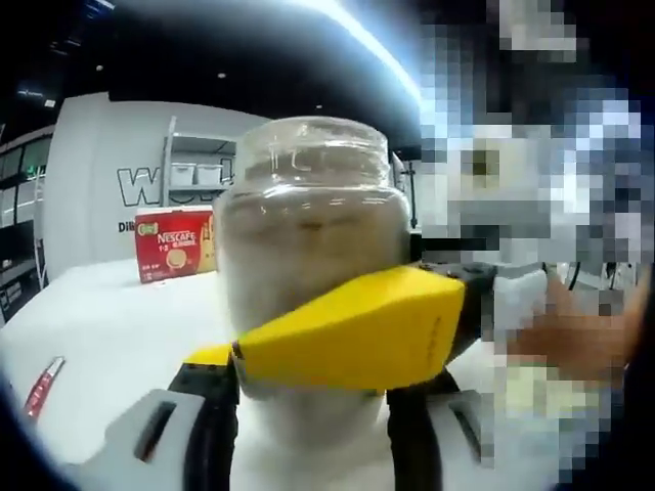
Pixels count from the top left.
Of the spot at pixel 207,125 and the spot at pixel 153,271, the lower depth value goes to the spot at pixel 153,271.
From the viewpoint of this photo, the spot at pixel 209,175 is 197cm away.
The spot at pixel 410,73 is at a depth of 169cm.
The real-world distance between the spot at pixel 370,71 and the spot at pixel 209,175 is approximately 222cm.
